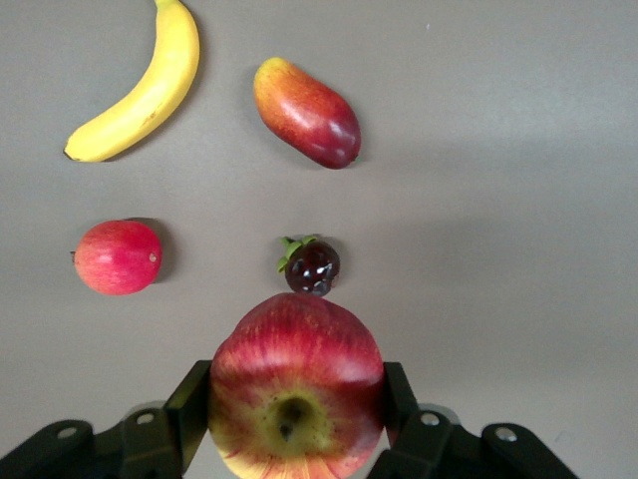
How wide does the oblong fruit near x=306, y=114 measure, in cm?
Maybe 6.1 cm.

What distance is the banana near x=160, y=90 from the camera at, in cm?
35.6 cm, roughly.

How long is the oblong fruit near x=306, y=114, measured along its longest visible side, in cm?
I'd put the oblong fruit near x=306, y=114 at 11.5 cm.

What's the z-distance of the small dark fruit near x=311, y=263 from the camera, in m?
I'd estimate 0.387 m.

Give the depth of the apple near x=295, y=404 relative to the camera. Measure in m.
Roughly 0.134 m.

